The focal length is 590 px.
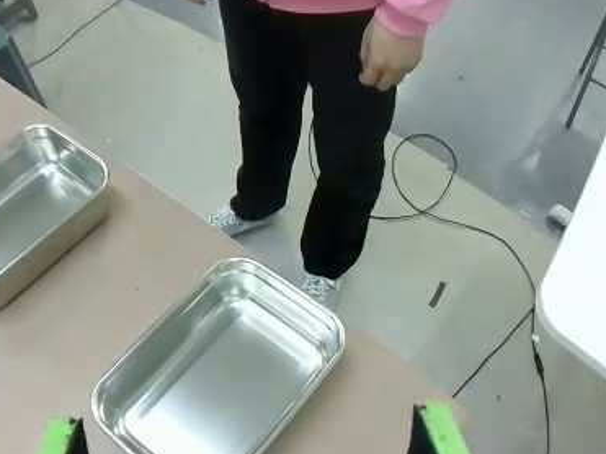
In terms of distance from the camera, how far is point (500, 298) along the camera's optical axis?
5.298 ft

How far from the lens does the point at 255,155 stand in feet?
4.666

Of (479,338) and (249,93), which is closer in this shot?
(249,93)

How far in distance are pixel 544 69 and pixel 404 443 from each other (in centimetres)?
219.3

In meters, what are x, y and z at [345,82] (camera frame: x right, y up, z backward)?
(0.076, 0.247, -0.990)

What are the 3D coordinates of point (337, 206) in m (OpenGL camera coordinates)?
(0.077, 0.045, -1.302)

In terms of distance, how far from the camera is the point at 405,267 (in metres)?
1.637

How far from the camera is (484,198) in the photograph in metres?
1.809

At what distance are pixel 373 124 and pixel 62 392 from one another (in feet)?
2.595

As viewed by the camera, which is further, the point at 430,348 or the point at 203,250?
the point at 430,348

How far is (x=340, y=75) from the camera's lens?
978 mm

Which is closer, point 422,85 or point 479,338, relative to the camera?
point 479,338

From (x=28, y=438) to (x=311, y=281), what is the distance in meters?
1.114

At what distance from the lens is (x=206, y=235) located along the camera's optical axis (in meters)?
0.557

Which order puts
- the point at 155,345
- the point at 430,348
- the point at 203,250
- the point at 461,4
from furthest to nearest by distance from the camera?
the point at 461,4
the point at 430,348
the point at 203,250
the point at 155,345

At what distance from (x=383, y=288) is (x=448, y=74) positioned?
1001 mm

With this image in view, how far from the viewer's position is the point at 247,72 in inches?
46.03

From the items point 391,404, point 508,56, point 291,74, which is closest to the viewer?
point 391,404

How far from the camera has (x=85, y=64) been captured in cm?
206.4

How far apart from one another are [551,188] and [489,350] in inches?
26.13

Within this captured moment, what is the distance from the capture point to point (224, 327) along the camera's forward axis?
501 millimetres

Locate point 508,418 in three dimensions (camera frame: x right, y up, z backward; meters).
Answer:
(0.542, -0.480, -1.402)

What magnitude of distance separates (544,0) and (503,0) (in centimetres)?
25.9
